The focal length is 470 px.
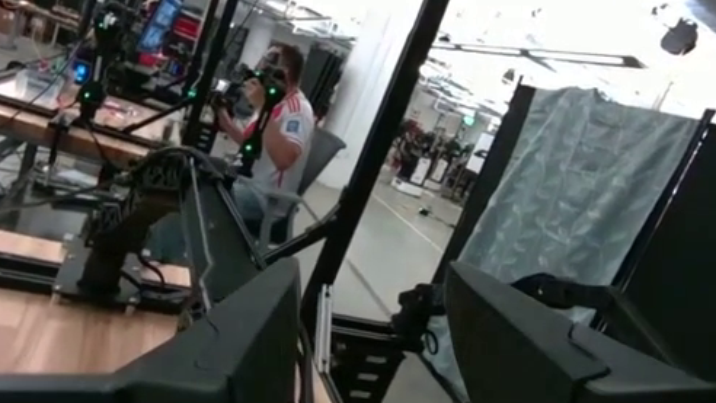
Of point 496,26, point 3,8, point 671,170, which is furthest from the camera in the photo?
point 496,26

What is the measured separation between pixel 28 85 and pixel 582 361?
86.06 inches

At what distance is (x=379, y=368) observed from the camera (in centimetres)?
95.3

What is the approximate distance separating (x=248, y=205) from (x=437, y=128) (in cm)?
348.4

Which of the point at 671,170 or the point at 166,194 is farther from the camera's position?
the point at 671,170

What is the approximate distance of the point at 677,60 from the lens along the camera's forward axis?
367.9 cm

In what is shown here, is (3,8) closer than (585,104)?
No

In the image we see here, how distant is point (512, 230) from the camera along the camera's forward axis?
253.3 cm

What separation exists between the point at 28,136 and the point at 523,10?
439.2cm

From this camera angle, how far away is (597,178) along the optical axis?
7.311ft

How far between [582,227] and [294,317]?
93.74 inches

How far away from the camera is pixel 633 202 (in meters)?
2.097

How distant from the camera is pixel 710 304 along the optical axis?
6.154 ft

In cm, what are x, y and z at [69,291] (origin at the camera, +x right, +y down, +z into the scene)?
(-43.5, 13.6, 68.7)

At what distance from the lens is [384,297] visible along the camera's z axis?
3.180 metres

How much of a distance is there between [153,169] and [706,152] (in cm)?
220.9

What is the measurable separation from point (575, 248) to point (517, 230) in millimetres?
335

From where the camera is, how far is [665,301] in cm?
199.3

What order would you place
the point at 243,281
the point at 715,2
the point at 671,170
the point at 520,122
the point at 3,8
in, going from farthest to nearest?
1. the point at 3,8
2. the point at 715,2
3. the point at 520,122
4. the point at 671,170
5. the point at 243,281

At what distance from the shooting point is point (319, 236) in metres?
0.814

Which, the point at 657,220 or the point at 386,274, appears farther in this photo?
the point at 386,274

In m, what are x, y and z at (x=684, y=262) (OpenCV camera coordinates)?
(1.333, 0.250, 1.962)

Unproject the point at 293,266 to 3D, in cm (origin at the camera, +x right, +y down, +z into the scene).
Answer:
(-1.4, 1.4, 9.8)
